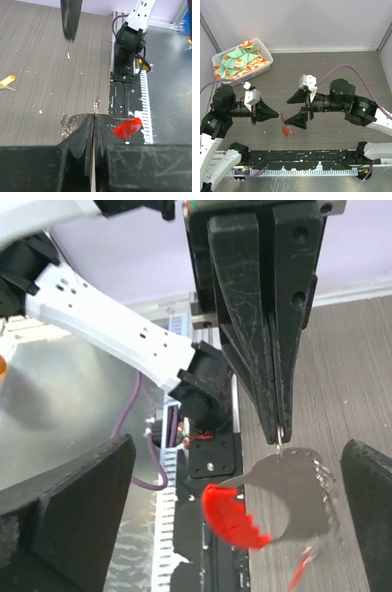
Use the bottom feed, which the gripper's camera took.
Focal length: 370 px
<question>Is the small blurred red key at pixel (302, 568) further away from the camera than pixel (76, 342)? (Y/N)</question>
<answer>N</answer>
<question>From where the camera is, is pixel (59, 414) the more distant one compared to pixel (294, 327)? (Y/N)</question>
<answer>Y</answer>
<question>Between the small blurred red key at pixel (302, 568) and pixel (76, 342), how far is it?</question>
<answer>approx 606 mm</answer>
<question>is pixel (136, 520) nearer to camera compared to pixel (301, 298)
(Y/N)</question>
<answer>N</answer>
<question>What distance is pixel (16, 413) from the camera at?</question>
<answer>722 mm from the camera.</answer>
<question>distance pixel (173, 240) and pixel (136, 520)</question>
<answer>Around 487 mm, point to point.</answer>
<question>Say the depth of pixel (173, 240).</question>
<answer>Its depth is about 689 mm.</answer>
